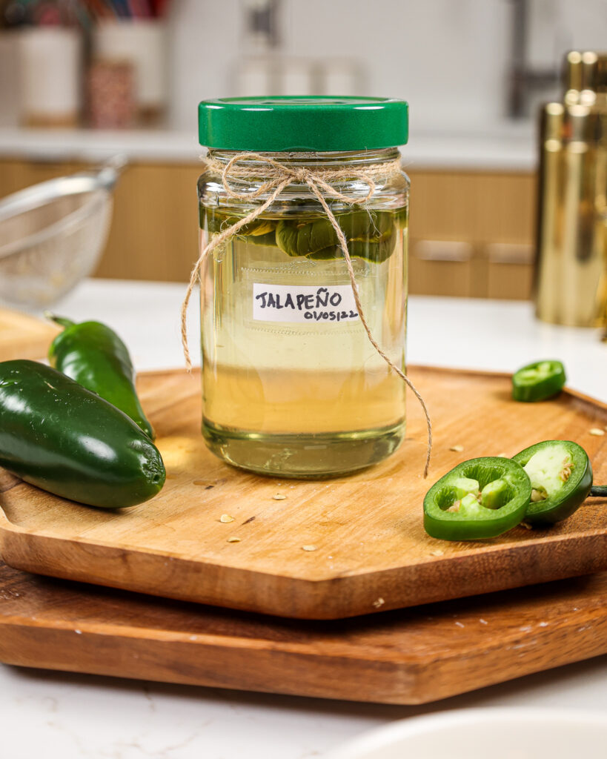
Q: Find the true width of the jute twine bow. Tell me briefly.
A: Best guess: 9.0 cm.
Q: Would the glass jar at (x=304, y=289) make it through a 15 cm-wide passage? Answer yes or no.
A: yes
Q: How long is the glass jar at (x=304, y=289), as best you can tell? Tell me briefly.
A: Best guess, 13.4 cm.
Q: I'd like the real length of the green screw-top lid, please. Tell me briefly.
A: 7.1 cm or so.
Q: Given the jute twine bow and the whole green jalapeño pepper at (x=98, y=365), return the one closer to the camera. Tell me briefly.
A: The closer one is the jute twine bow.
